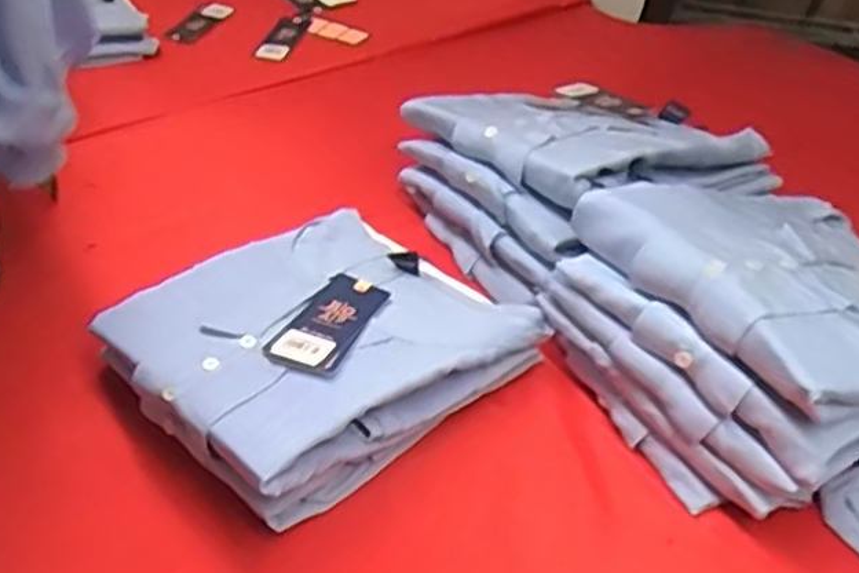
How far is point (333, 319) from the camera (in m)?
0.598
